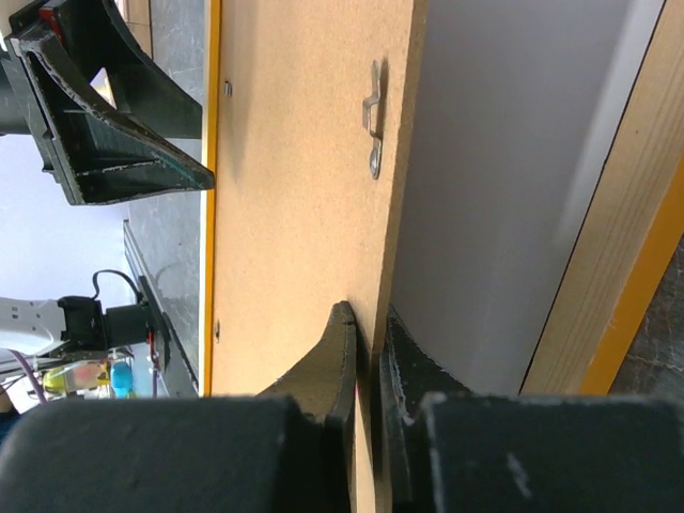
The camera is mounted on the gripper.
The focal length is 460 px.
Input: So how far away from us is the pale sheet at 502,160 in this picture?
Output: 14.8 cm
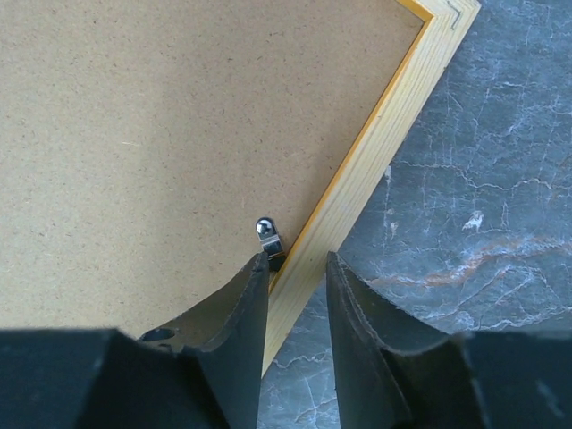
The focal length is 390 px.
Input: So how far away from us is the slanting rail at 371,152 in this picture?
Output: 15.2 cm
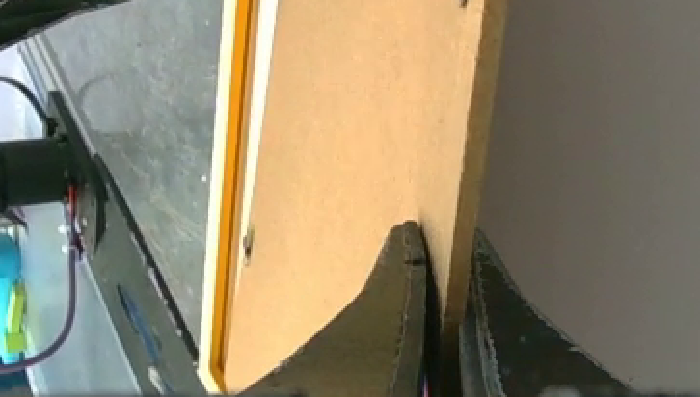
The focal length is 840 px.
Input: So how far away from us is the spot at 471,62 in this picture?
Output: 10.5 cm
